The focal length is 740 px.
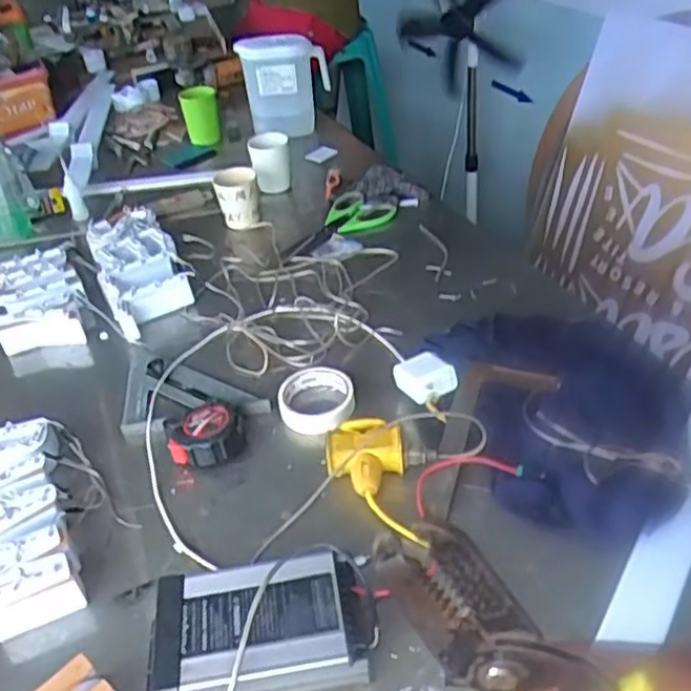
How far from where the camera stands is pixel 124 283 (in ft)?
3.68

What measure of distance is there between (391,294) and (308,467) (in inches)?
14.13

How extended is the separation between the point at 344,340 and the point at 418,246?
0.27 metres

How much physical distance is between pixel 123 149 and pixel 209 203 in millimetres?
418

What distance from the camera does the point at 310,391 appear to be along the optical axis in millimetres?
951

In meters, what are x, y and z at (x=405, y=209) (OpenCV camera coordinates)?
(0.108, -0.243, 1.321)

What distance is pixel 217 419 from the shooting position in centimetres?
86.3

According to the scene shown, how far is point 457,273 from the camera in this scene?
113.8 cm

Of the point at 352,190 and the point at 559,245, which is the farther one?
the point at 559,245

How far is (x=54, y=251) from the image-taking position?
48.41 inches

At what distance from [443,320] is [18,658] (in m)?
0.67

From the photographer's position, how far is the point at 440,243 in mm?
1221

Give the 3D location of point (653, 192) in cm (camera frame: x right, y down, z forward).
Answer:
(70.4, -34.9, 169.0)

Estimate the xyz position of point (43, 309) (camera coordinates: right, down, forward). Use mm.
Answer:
(-447, -54, 1096)

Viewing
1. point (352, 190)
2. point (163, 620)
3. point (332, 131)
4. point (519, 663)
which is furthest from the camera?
point (332, 131)

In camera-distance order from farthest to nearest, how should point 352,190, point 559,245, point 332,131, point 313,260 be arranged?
1. point 559,245
2. point 332,131
3. point 352,190
4. point 313,260

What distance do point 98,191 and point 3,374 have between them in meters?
0.63

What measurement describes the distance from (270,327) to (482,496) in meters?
0.42

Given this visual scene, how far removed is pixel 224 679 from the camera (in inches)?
23.54

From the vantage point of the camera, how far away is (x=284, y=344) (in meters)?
1.01

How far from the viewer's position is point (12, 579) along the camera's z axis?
0.70 m

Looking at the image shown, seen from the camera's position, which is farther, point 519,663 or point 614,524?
point 614,524
